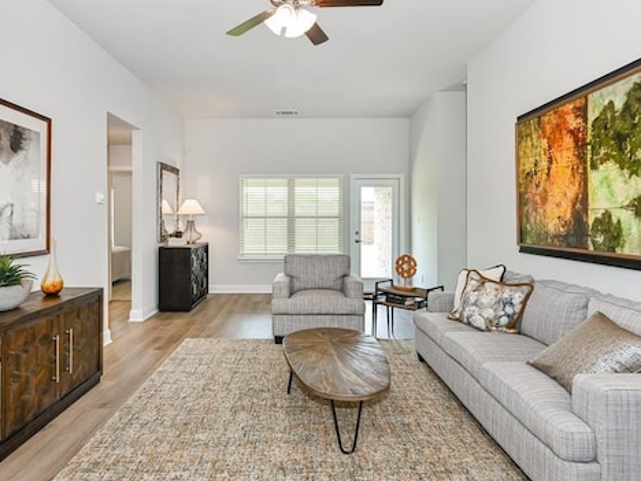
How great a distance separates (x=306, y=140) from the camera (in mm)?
7290

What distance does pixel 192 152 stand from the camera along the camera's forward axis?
715 centimetres

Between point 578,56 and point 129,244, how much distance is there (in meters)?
8.90

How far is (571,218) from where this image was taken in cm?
300

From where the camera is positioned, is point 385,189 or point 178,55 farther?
point 385,189

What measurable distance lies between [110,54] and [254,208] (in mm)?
3573

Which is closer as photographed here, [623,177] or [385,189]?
[623,177]

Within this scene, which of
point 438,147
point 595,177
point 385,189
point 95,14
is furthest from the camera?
point 385,189

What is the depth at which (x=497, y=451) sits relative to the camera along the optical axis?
2.44m

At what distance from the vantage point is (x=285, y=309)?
4.29 metres

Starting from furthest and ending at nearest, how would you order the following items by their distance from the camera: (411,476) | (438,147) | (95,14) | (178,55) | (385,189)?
1. (385,189)
2. (438,147)
3. (178,55)
4. (95,14)
5. (411,476)

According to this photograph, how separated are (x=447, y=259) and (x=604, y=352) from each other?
3879mm

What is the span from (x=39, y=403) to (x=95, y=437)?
0.41m

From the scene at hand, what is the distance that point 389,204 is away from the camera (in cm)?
742

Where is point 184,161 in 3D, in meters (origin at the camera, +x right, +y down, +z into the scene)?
(-2.36, -1.37, 7.13)

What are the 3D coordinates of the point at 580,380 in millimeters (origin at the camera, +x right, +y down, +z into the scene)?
(1081, 581, 1876)

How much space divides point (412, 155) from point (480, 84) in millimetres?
2710

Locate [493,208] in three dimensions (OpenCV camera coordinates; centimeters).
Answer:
(165, -31, 417)

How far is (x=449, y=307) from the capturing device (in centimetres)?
381

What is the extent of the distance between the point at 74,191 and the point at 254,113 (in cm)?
373

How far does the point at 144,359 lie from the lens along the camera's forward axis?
12.7 ft

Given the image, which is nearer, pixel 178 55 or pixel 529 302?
pixel 529 302

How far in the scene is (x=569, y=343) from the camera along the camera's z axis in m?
2.27
